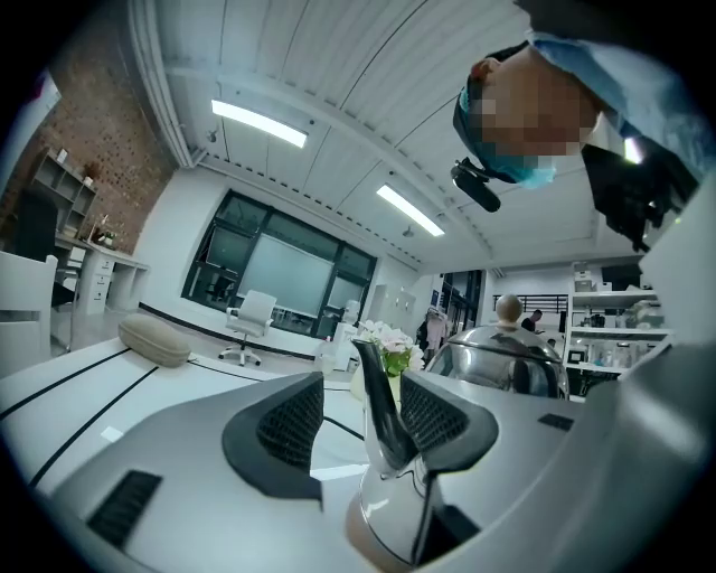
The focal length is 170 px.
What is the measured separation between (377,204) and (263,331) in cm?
262.0

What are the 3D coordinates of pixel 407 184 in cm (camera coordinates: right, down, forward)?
(64.4, -143.7, 205.9)

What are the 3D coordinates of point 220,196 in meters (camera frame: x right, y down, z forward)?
(-2.544, -1.676, 2.316)

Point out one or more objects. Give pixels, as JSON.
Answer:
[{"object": "slim steel spout", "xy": [380, 414]}]

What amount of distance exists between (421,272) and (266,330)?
3839 mm

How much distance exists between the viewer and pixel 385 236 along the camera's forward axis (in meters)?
3.66

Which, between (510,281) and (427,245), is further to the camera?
(510,281)

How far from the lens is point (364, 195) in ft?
8.34

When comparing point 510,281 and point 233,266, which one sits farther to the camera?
point 510,281

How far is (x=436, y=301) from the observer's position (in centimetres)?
487.8

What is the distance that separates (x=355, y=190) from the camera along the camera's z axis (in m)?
2.48

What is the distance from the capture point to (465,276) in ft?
19.37

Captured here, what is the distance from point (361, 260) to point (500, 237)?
289.4 cm

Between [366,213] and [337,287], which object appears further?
[337,287]

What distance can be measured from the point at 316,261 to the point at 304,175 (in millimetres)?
1660

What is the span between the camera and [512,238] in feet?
7.28

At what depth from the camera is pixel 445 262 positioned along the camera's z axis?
373.4 cm

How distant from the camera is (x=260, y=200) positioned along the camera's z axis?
2.82m
